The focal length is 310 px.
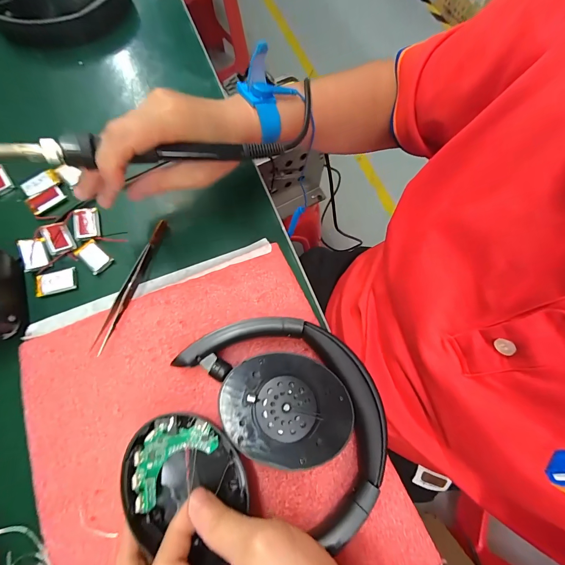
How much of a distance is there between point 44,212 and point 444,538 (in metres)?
0.86

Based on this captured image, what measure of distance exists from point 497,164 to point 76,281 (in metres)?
0.33

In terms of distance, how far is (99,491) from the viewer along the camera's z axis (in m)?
0.22

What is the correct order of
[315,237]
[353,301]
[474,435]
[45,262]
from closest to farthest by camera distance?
[474,435] → [45,262] → [353,301] → [315,237]

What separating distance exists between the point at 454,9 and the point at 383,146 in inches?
68.47

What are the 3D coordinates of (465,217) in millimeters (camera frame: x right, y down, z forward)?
(129, -46, 221)

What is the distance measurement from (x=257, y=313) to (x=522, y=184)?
0.20m

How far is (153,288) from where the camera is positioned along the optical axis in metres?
0.27

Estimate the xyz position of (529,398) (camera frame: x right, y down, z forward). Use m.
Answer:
(0.149, 0.070, 0.189)

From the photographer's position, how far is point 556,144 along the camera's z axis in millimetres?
170

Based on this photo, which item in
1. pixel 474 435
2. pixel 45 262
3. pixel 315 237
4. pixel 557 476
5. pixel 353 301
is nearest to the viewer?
pixel 557 476

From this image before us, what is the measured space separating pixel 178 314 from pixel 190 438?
0.317ft

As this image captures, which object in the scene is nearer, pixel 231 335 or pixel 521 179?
pixel 521 179

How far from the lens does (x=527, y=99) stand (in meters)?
0.18

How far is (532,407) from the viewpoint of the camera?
7.39 inches

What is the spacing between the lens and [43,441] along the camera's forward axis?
0.745 ft

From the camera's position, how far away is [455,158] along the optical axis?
0.738 ft

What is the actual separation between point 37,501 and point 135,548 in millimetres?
87

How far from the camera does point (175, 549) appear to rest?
0.559 ft

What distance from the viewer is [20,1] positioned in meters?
0.35

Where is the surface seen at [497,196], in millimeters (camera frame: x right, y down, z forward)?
(136, -55, 200)

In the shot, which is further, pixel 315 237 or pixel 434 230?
pixel 315 237

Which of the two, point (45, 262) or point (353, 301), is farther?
point (353, 301)
